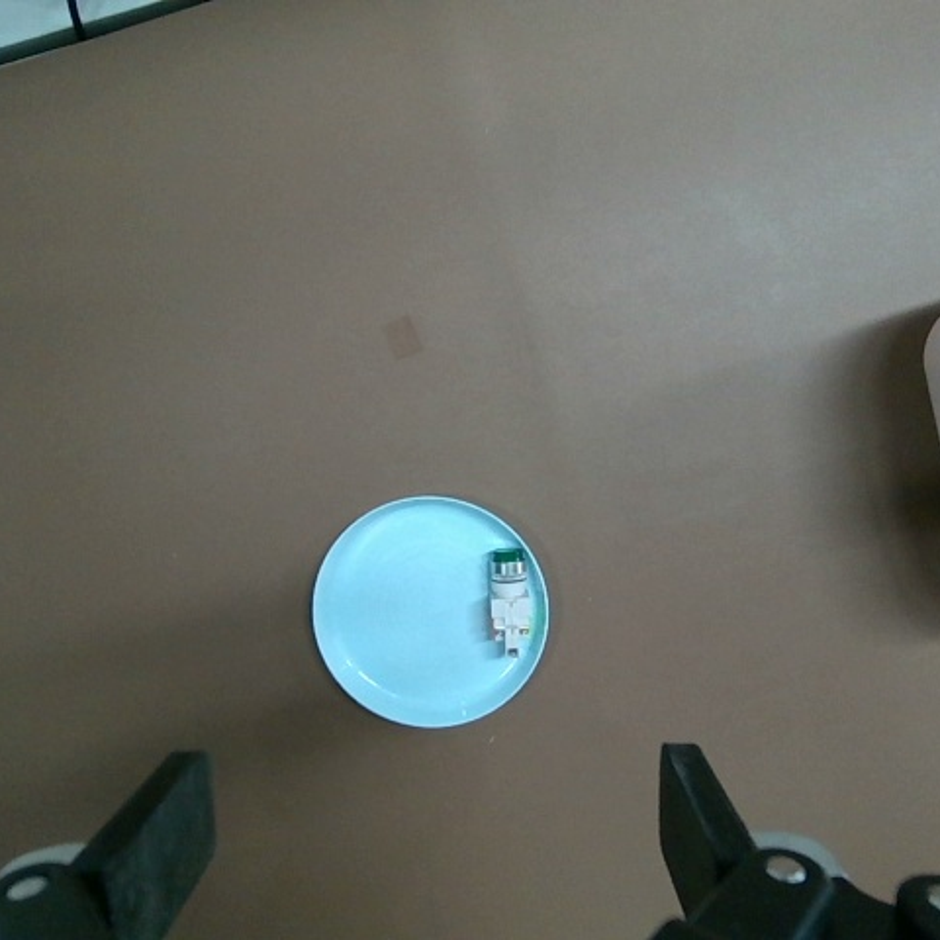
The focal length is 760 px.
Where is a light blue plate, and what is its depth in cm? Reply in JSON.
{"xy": [400, 602], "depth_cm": 60.3}
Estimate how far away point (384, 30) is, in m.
0.568
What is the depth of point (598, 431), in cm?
59.1
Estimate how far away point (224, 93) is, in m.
0.575
